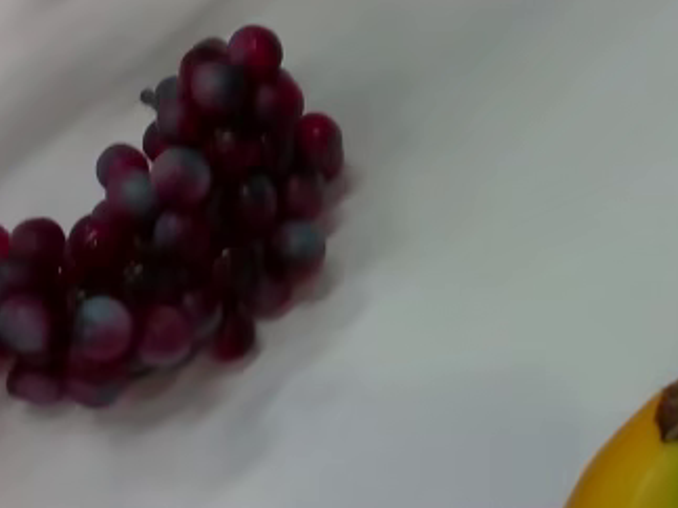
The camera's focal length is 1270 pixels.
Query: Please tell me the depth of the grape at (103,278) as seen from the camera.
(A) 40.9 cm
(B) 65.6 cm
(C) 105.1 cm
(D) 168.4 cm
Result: (A) 40.9 cm
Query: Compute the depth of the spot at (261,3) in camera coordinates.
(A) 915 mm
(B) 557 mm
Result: (B) 557 mm
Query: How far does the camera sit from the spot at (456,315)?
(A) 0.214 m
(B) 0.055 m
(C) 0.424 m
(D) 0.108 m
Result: (C) 0.424 m
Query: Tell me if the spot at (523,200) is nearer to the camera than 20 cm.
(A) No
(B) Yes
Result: (A) No
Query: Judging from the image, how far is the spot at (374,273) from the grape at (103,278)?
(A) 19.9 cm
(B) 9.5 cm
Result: (B) 9.5 cm
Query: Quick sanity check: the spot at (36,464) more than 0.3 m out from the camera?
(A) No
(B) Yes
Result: (B) Yes
